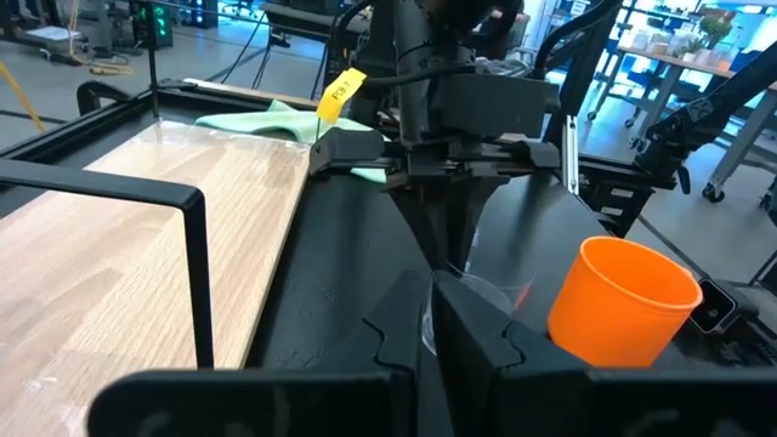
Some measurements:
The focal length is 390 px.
end effector to the orange cup axial (cm):
14
sideways move to the orange cup (cm; positive means right):
+15
range to the board at (x=95, y=310) from gripper tips (cm):
23
Image vertical correction to aim the gripper at the orange cup:
down
